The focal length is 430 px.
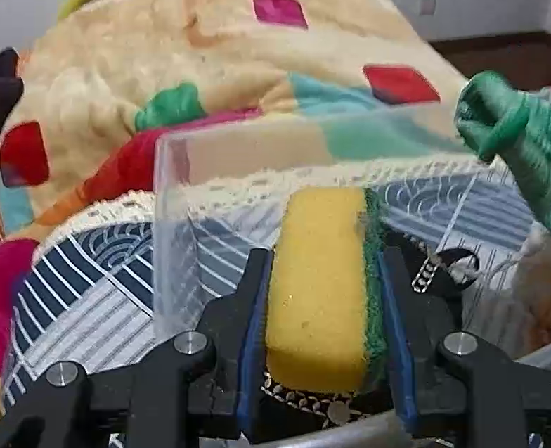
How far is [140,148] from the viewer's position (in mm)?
416

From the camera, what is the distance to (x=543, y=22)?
181.9 cm

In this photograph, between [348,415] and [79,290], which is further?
[79,290]

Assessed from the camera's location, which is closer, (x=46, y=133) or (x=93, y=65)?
(x=46, y=133)

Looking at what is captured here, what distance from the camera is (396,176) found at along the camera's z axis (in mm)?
288

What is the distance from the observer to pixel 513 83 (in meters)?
1.58

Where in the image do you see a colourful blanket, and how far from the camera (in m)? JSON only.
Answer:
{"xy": [222, 65], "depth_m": 0.535}

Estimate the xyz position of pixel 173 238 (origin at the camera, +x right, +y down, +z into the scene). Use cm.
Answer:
(-4.2, 0.7, 17.4)

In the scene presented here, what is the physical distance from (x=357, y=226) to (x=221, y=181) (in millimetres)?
158

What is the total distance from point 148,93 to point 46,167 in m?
0.17

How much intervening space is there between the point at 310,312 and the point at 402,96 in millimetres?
472

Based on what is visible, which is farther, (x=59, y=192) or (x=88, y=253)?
(x=59, y=192)

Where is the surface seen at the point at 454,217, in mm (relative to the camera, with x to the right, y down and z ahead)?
(113, -2, 260)

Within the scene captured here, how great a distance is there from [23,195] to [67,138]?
95 millimetres

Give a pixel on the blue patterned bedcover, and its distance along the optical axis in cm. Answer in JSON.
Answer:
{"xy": [67, 318], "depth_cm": 21.7}

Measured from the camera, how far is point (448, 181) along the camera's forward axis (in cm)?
28.3

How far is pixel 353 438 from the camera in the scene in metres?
0.11

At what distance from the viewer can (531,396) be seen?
64 mm

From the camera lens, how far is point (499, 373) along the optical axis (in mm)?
66

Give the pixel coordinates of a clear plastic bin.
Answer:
[180,205]
